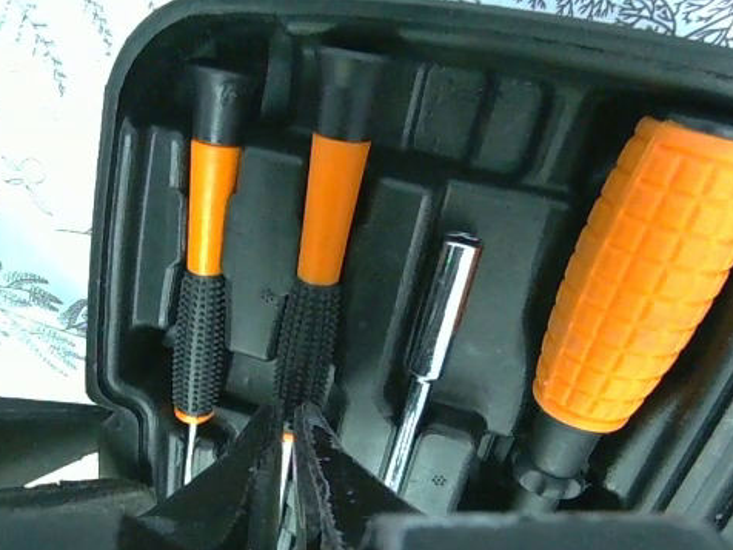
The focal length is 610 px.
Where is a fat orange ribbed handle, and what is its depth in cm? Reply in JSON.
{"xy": [647, 270], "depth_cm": 10.8}
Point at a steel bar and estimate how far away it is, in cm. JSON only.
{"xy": [431, 347], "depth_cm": 13.9}
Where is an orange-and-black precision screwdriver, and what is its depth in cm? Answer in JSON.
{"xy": [316, 301], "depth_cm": 13.9}
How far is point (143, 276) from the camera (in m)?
0.154
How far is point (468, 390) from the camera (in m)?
0.147
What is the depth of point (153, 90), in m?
0.134
